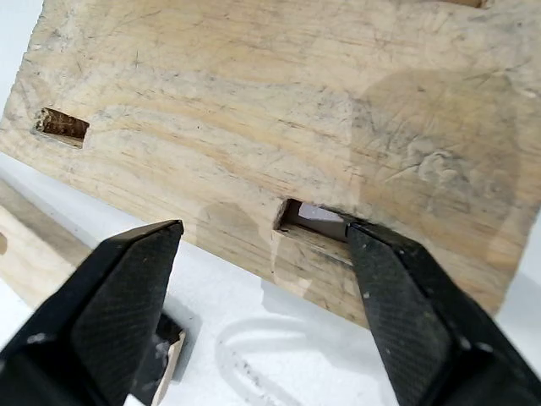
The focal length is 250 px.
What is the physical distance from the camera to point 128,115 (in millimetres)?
122

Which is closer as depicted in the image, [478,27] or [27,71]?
[478,27]

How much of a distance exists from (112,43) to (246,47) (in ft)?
0.239

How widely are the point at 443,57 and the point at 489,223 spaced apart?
0.056 meters

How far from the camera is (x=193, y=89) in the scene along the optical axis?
0.112 m

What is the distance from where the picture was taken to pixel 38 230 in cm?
14.6

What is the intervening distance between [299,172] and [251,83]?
0.136 ft

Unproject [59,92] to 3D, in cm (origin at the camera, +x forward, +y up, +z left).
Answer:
(13.7, 6.7, 11.4)

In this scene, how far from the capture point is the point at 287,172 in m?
0.100

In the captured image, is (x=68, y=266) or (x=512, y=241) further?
(x=68, y=266)

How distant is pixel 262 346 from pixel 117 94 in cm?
14.0

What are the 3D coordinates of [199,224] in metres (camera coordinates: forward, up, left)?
(0.113, -0.003, 0.032)

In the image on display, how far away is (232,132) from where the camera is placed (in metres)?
0.107

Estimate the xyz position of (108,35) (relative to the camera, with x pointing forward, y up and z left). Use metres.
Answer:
(0.125, 0.089, 0.080)

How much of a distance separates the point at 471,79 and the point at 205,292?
0.138 m

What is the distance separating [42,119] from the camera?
14.2 cm

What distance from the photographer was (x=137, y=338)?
72 millimetres

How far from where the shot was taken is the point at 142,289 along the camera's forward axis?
2.90 inches

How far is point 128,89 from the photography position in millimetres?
122

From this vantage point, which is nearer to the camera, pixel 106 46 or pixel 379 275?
pixel 379 275

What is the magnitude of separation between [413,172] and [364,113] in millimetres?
27
